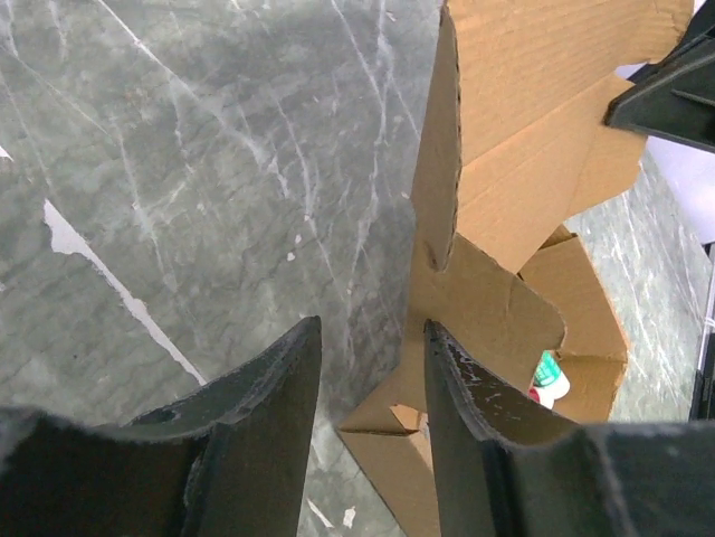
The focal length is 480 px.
How far does the TCP still need to travel forward to reach the level of the box at (530, 53)?
a) 4.2 inches
b) 1.2 inches
c) 1.8 inches
d) 2.7 inches
-> d
How far does the box at (530, 53) sit to either side of the jaws?
a) 1.9 inches to the left
b) 1.9 inches to the right
-> b
